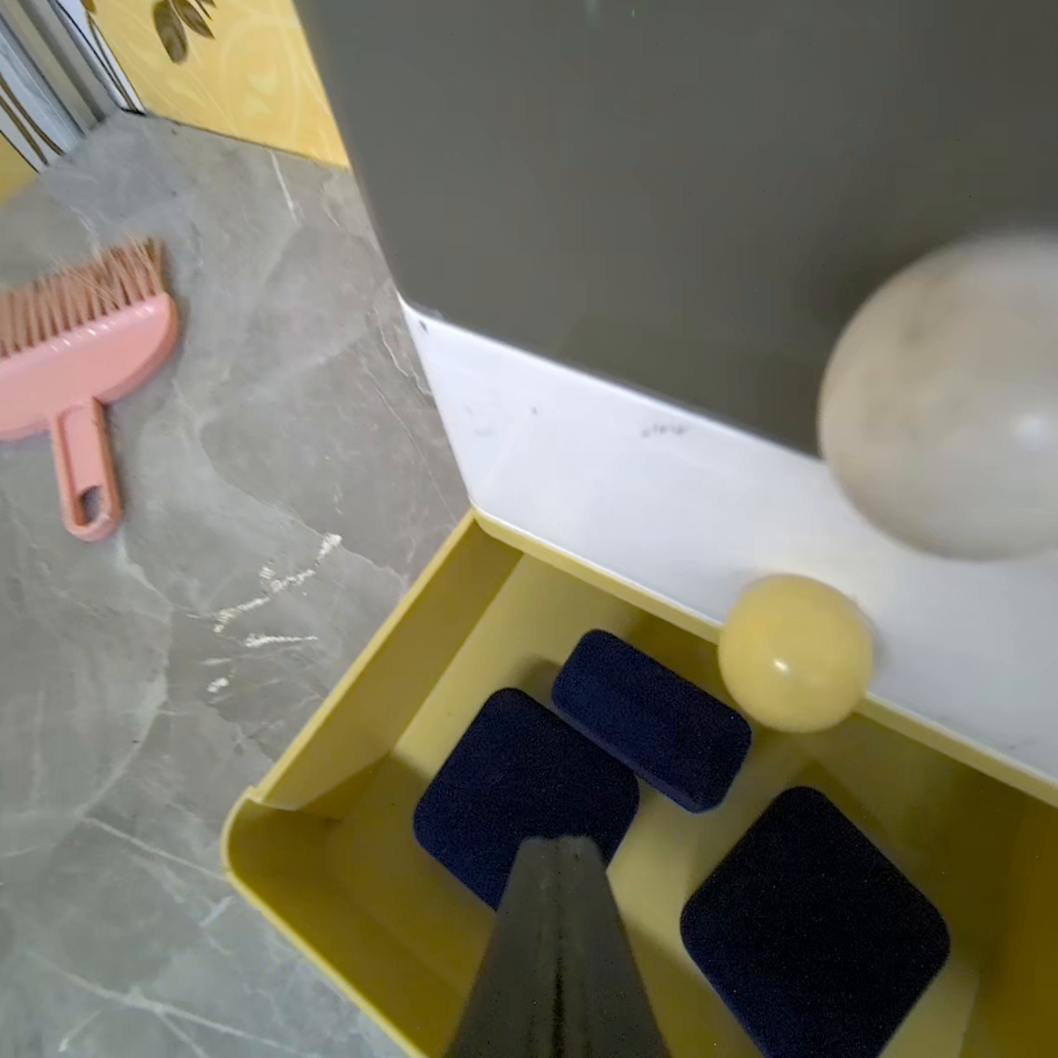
[request] If the yellow knob swapped spots with whatever lies at the centre of the frame, would the centre item head right or left?
(1) right
(2) left
[reply] (1) right
[request] Cropping away the half of the image without the part of the olive-yellow bottom drawer at (1037, 875), which half would be kept, right or left?
(1) left
(2) right
[reply] (2) right
